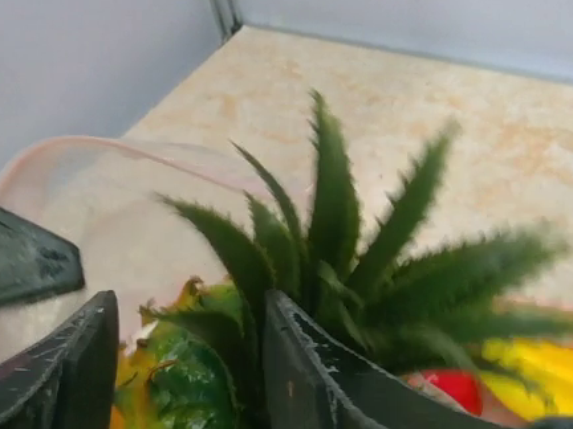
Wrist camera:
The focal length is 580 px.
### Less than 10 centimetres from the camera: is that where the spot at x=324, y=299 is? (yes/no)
no

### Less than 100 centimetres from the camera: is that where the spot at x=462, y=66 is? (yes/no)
yes

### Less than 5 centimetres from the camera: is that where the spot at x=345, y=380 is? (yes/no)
no

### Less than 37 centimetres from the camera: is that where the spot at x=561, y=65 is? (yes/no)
no

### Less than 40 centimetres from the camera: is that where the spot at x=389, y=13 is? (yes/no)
no

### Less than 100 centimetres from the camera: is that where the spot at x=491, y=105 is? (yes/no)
yes

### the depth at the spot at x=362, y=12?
74.4 centimetres

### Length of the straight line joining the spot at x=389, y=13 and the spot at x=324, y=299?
64.8 centimetres

